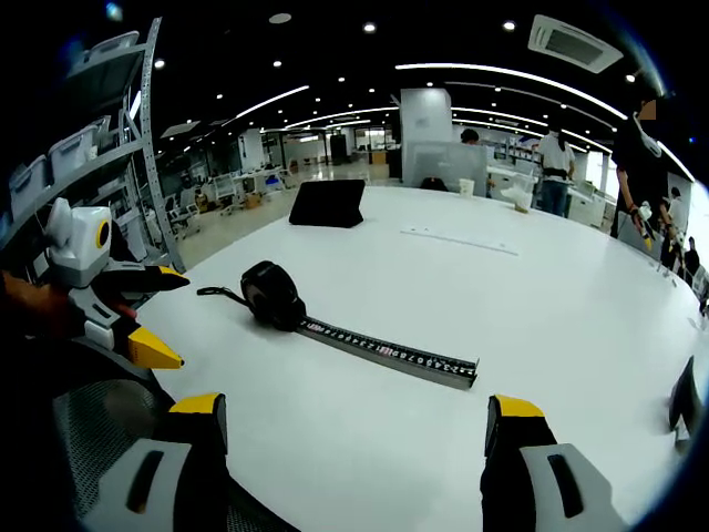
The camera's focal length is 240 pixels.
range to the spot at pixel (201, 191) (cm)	388.8
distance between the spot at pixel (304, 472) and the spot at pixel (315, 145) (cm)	572.5
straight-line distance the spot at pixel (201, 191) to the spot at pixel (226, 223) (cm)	164.3
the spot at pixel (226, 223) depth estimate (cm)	329.4
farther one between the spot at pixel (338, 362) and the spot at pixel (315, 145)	spot at pixel (315, 145)
